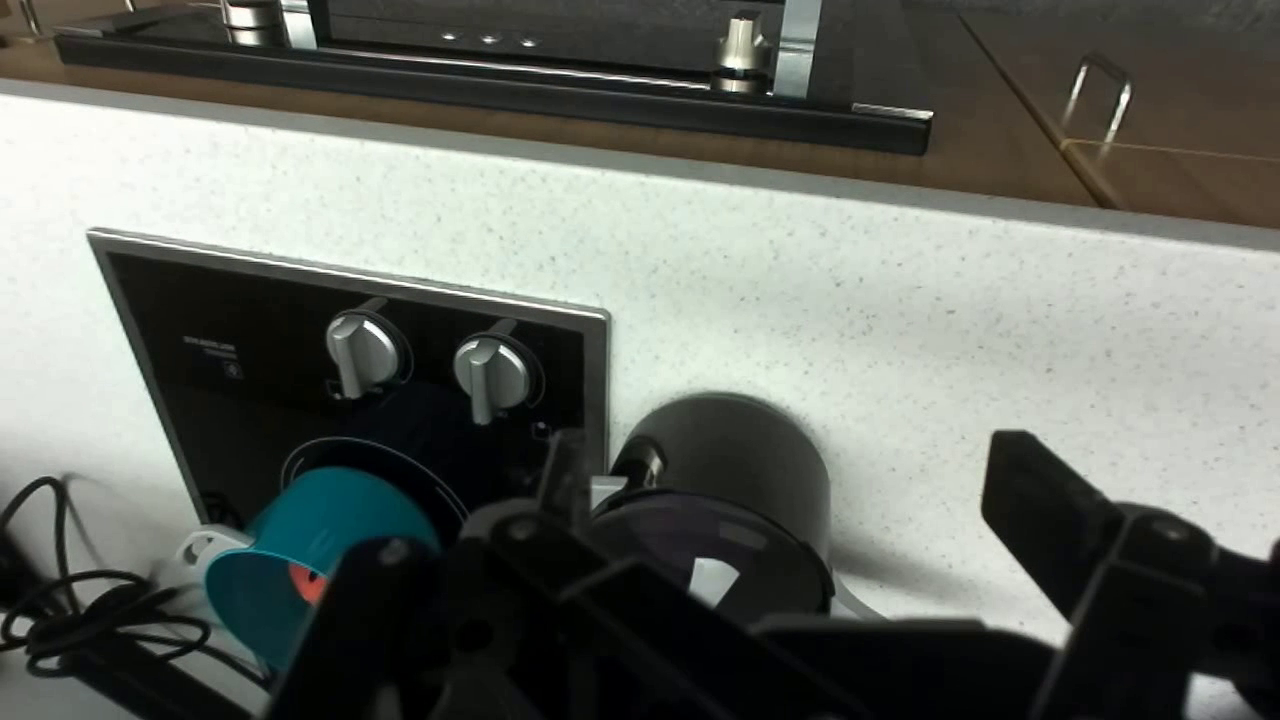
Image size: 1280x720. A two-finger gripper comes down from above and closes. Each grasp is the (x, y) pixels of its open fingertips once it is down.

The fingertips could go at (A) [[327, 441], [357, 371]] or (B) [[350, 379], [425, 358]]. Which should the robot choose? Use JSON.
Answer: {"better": "B", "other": "finger_hits_object"}

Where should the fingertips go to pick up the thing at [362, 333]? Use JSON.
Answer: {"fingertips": [[331, 369], [413, 319]]}

